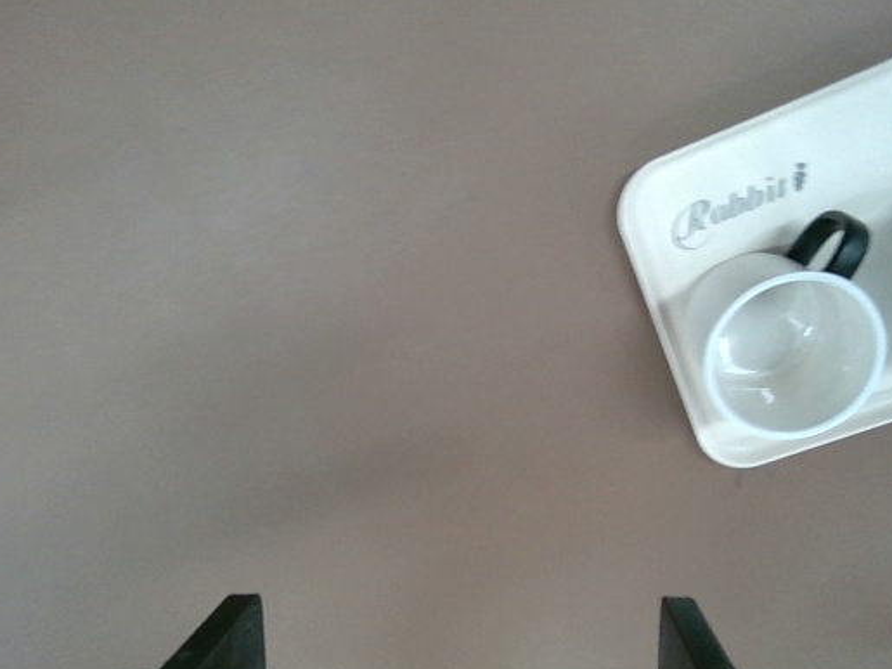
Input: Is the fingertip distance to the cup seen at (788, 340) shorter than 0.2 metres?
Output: No
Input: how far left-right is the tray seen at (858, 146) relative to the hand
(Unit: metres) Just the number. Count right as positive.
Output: +0.222
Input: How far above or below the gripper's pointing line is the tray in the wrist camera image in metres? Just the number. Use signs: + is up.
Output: +0.180
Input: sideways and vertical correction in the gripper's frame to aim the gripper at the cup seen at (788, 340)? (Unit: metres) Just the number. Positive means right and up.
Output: +0.199, +0.062
